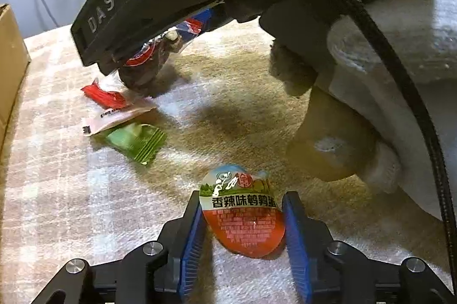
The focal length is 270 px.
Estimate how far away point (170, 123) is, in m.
0.159
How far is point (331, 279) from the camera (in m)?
0.066
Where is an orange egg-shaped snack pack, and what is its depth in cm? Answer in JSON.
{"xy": [244, 214], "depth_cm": 10.6}
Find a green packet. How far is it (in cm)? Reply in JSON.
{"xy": [133, 140], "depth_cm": 14.3}
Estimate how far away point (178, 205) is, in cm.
12.7
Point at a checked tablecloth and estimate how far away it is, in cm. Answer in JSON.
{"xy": [48, 189], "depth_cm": 11.9}
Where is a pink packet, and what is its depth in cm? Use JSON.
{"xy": [117, 115], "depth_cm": 14.8}
